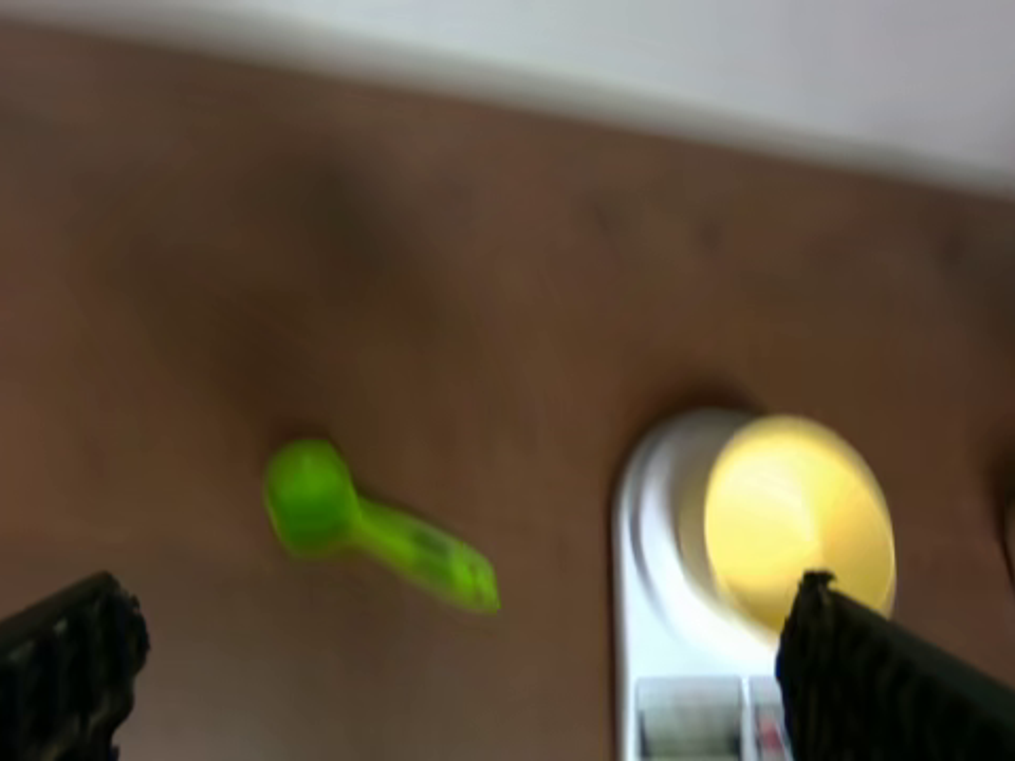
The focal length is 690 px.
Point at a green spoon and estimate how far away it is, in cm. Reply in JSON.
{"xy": [324, 518], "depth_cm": 38.0}
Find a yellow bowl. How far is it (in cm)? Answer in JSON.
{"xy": [794, 514], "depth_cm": 42.2}
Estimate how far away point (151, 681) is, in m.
0.346
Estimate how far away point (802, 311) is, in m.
0.542
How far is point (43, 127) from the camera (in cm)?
43.5
